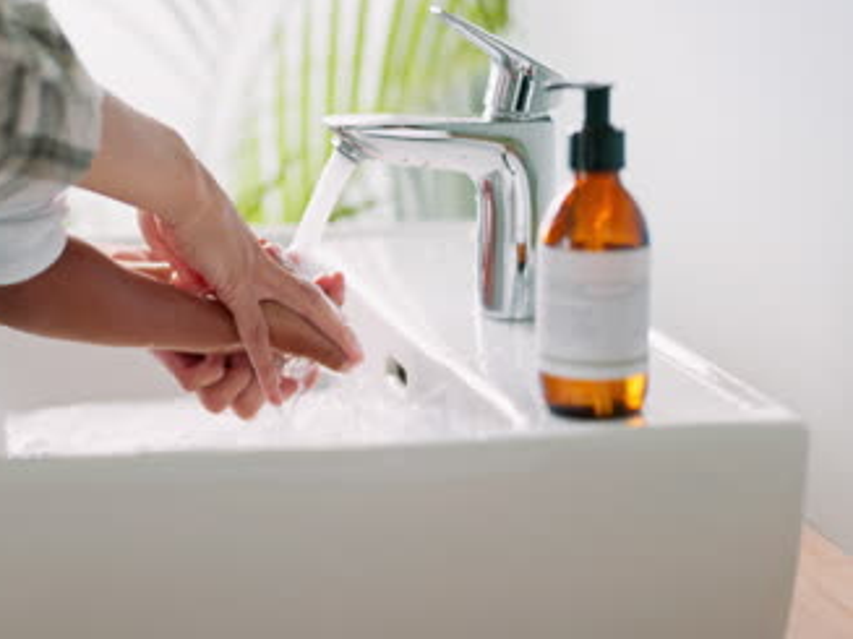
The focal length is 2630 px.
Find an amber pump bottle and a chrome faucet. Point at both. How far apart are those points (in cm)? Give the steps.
Amber pump bottle: at (593, 280), depth ≈ 134.5 cm
Chrome faucet: at (481, 157), depth ≈ 159.1 cm
Gap in the image plane ≈ 8.3 cm
Depth gap = 159.1 - 134.5 = 24.6 cm
Distance = √(gap in the image plane² + depth gap²) = √(8.3² + 24.6²) = 26.0 cm
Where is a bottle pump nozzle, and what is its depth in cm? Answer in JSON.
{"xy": [596, 131], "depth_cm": 136.5}
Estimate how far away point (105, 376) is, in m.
1.758
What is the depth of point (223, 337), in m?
1.562
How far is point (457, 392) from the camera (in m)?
1.549
